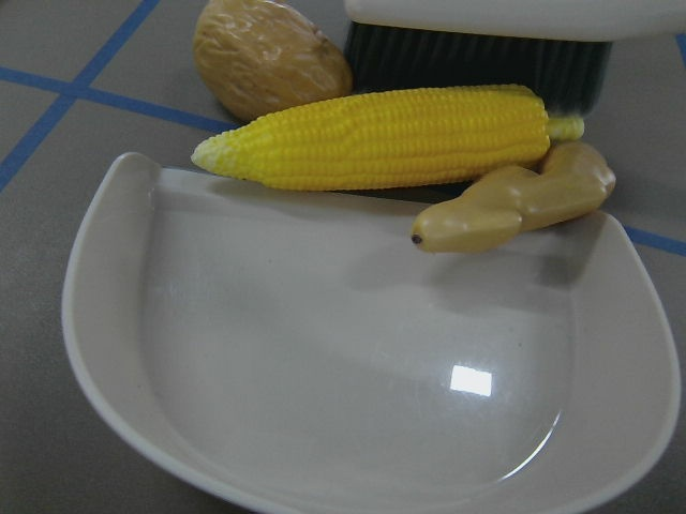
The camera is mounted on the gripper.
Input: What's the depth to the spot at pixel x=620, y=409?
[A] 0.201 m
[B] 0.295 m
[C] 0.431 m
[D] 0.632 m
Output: [A]
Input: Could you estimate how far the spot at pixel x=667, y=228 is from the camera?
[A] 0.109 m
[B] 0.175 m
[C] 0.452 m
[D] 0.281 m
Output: [D]
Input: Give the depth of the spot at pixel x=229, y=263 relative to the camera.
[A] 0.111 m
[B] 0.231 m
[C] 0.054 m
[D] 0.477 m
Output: [B]
